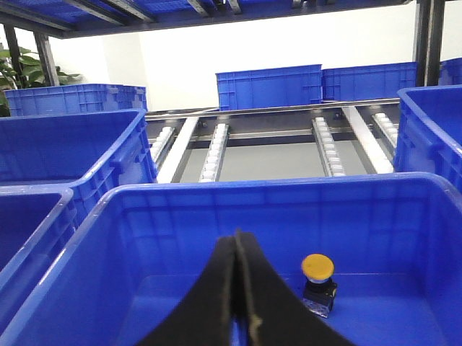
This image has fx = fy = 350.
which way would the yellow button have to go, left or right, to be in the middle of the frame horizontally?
left
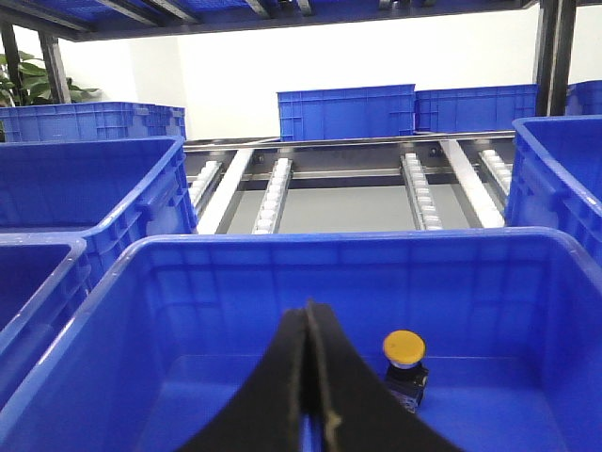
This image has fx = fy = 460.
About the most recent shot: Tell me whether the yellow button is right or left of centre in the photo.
right
